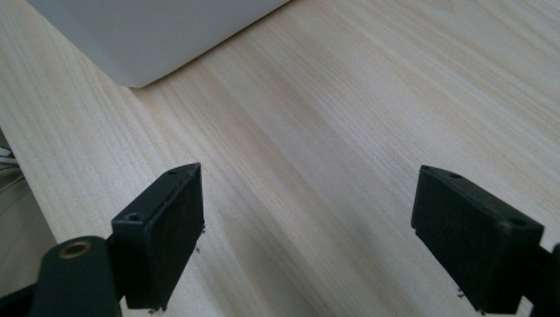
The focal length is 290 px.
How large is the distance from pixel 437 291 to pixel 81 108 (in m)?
0.192

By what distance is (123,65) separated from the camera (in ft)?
0.429

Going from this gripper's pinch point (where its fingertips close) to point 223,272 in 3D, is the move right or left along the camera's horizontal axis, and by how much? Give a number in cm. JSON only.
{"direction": "left", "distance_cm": 3.2}

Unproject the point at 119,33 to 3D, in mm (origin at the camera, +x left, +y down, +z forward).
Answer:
(66, -51, 118)

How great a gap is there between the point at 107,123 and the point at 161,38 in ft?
0.178

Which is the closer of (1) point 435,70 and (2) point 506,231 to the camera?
(2) point 506,231

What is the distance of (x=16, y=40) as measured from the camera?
0.565ft

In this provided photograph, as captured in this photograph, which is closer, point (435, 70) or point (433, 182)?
point (433, 182)

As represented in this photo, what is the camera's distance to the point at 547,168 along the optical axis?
0.130 meters

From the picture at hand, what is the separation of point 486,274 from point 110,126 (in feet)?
0.543

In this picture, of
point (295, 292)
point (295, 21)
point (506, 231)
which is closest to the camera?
point (506, 231)

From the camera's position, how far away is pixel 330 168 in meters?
0.135

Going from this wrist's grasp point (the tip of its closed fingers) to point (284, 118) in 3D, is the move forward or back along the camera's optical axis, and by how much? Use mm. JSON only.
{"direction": "forward", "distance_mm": 33}

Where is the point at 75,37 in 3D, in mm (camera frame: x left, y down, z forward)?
(80, -48, 112)

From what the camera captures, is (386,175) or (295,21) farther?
(295,21)

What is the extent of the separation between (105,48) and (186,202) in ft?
0.276

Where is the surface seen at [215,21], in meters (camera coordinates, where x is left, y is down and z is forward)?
(0.032, -0.069, 0.144)

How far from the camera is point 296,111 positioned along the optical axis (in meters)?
0.147

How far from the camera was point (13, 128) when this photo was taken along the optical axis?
15.1 centimetres

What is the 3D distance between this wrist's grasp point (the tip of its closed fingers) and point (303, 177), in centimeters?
2.2

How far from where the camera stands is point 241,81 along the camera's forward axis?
15.4cm

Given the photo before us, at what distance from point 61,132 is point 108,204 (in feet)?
0.166

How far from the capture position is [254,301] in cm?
11.7

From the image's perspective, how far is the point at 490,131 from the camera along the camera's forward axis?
13.7cm

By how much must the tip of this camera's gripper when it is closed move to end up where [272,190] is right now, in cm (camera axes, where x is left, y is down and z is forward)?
(1.2, 0.9, 2.1)

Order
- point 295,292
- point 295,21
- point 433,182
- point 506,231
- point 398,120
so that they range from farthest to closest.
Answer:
1. point 295,21
2. point 398,120
3. point 295,292
4. point 433,182
5. point 506,231

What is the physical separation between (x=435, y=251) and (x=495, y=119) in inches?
3.63
